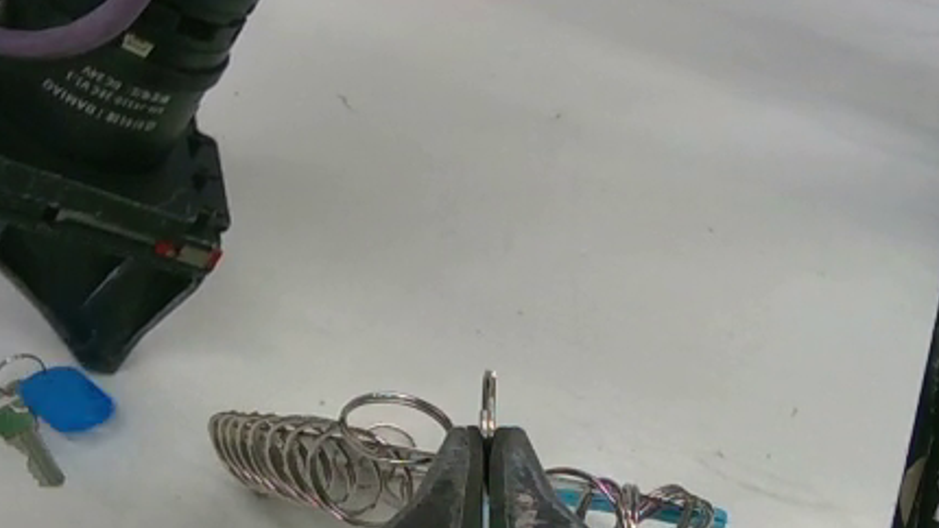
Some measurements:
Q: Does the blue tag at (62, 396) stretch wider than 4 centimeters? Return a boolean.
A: False
